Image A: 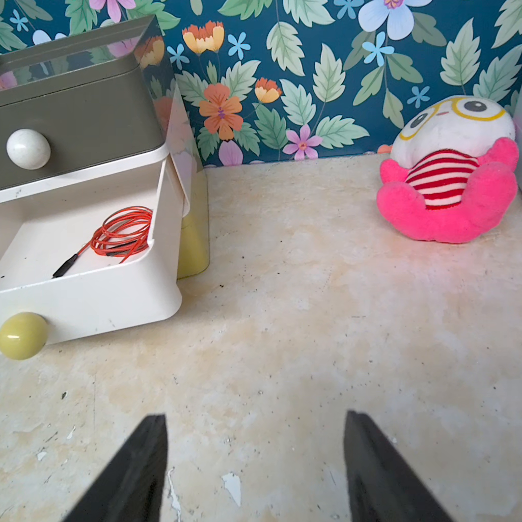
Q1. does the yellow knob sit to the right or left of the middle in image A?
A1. Left.

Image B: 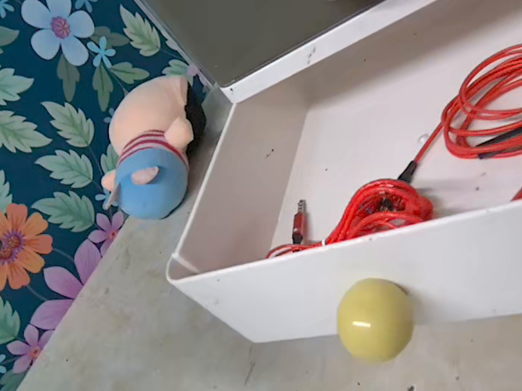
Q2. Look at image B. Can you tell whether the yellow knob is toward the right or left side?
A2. Right.

